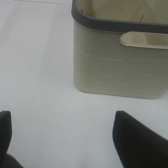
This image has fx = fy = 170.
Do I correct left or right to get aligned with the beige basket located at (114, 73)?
Right.
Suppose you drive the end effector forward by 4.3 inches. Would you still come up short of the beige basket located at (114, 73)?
Yes.
